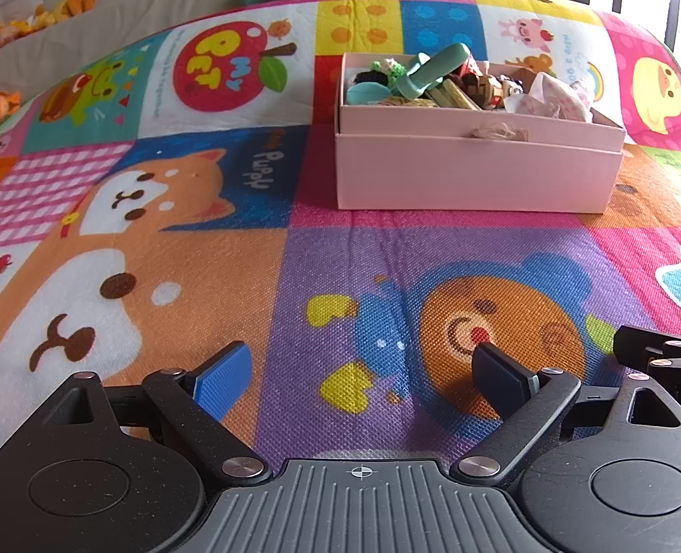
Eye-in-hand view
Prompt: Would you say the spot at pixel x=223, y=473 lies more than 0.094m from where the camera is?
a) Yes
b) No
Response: b

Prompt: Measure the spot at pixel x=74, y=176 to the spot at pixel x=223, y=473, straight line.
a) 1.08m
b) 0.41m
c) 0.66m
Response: b

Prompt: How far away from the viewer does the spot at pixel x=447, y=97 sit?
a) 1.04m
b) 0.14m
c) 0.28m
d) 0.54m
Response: c

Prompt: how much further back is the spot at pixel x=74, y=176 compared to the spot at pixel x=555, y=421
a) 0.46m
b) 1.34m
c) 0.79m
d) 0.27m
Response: d

